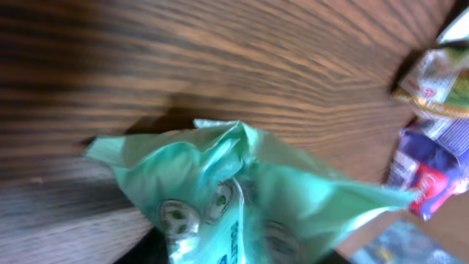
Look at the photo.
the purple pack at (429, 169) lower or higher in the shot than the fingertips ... higher
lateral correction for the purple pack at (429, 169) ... right
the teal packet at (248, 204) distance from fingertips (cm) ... 2.2
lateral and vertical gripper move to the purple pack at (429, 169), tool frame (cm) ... right: 19.4; down: 6.1
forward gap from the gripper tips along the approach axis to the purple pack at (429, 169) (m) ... 0.126
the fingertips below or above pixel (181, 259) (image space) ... above
